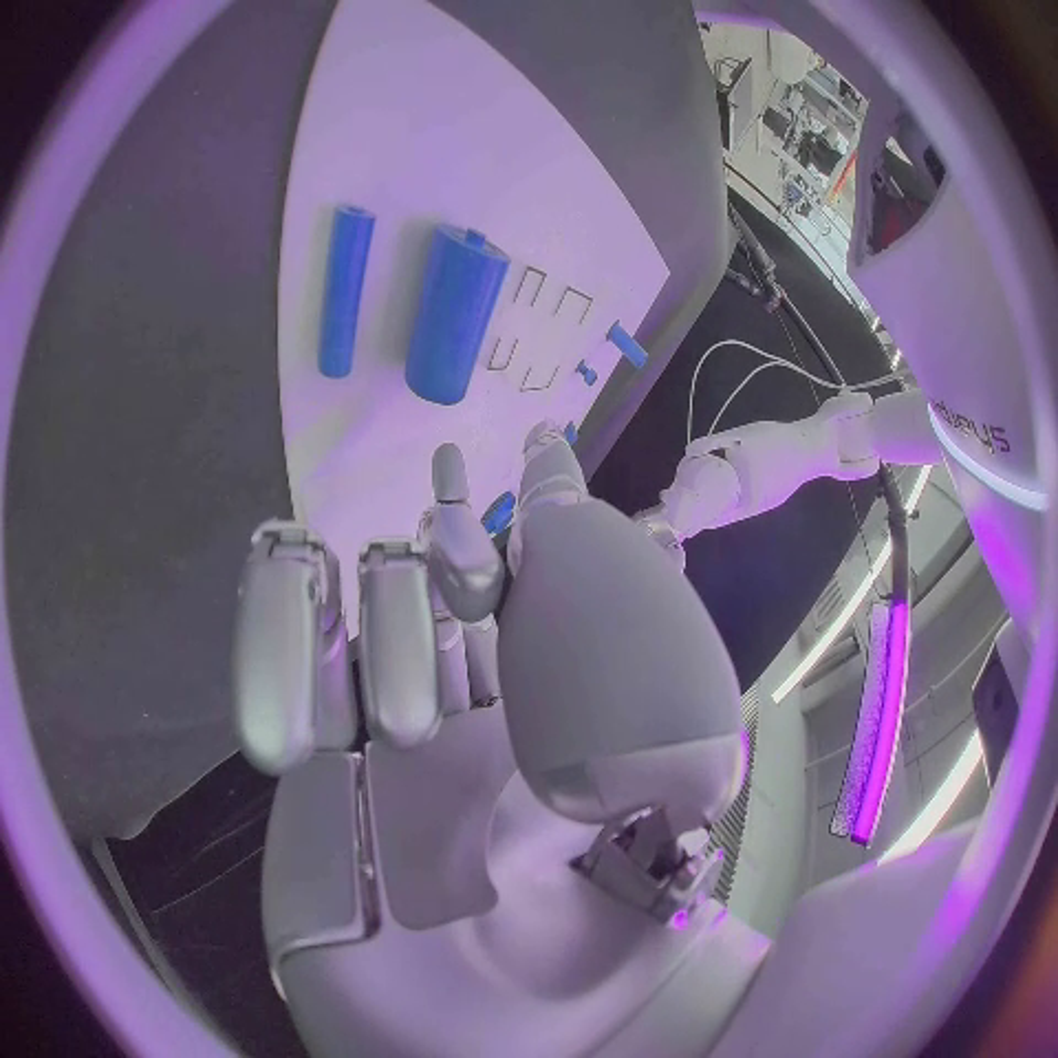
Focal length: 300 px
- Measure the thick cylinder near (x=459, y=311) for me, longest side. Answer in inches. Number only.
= 2.4
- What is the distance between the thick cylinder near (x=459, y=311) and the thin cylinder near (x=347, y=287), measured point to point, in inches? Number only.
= 1.7
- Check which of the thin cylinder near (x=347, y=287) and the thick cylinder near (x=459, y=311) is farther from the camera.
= thick cylinder
